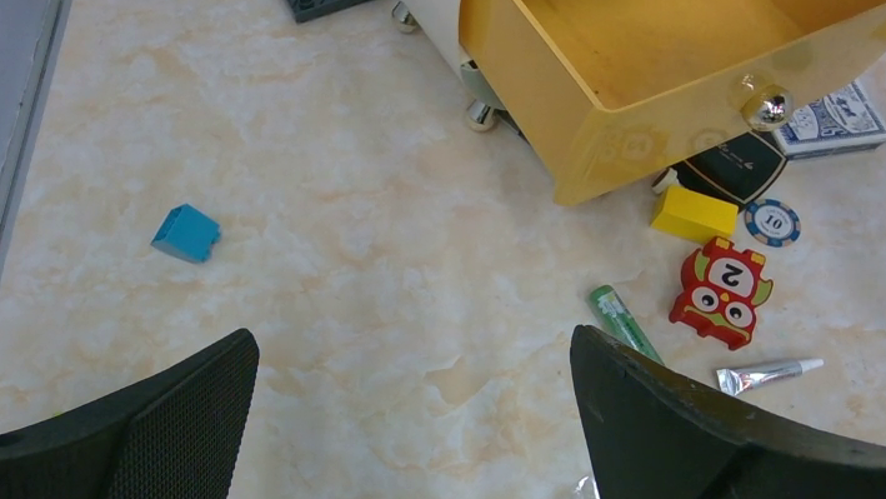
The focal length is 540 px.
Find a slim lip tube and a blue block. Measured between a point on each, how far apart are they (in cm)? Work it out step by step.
Slim lip tube: at (745, 378), depth ~ 35.0 cm
Blue block: at (189, 231), depth ~ 37.9 cm
Gap across the image ~ 38.8 cm
Depth gap = 37.9 - 35.0 = 2.9 cm
Total distance = sqrt(gap across the image**2 + depth gap**2) = sqrt(38.8**2 + 2.9**2) = 38.9 cm
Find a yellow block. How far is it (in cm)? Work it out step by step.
Location: (694, 218)
Edge pixels: (657, 204), (734, 230)
Apparent span = sqrt((734 - 657)**2 + (230 - 204)**2) = 81 px
Physical span ~ 5.5 cm
Distance from the camera = focal length * physical span / apparent span = 540 * 5.5 / 81 = 36.7 cm
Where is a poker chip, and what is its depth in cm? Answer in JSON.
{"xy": [774, 225], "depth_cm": 40.0}
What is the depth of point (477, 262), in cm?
39.4
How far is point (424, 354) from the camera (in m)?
0.367
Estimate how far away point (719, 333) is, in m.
0.361
